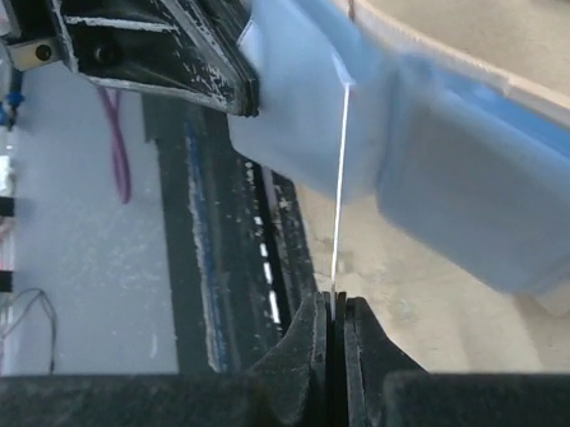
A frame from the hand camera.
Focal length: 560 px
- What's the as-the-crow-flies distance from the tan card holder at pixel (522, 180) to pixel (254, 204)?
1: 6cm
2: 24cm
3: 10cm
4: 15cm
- 2
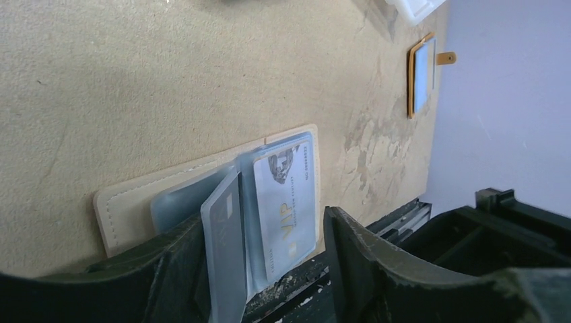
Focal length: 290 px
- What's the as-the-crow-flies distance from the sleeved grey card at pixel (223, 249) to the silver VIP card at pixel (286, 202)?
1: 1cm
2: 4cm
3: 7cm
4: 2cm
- 3
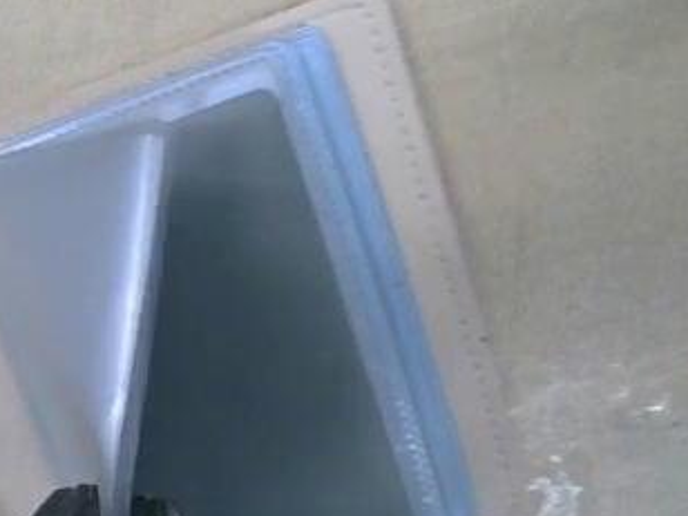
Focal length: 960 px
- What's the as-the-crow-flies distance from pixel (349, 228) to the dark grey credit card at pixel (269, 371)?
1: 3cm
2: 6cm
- 1
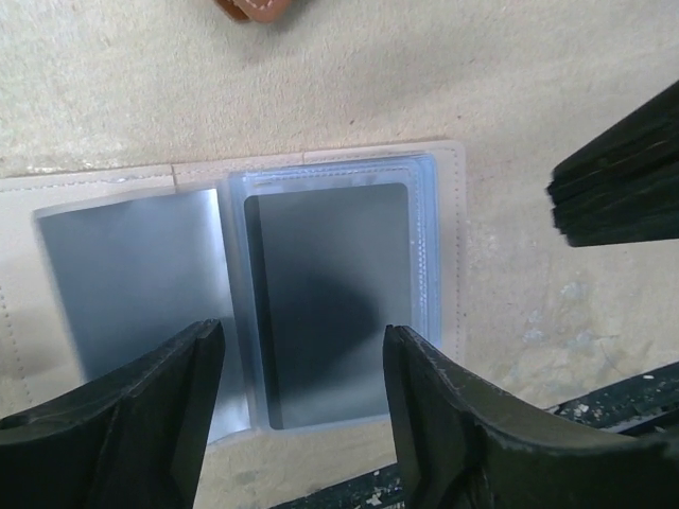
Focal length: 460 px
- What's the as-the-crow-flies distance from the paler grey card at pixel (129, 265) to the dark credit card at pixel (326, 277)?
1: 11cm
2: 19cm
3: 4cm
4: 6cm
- 4
